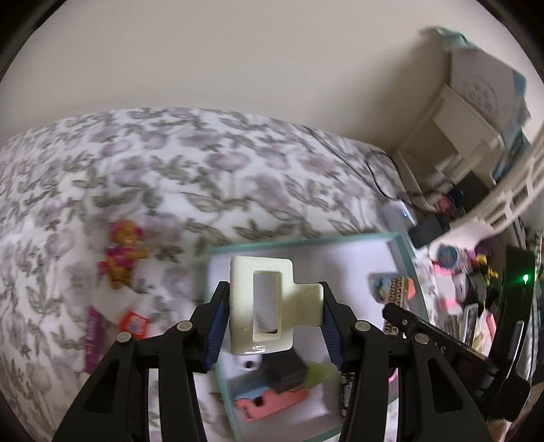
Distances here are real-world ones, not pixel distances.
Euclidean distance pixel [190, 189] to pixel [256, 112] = 10 inches
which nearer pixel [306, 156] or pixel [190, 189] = pixel [190, 189]
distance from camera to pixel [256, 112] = 16 inches
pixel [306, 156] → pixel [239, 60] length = 10 inches
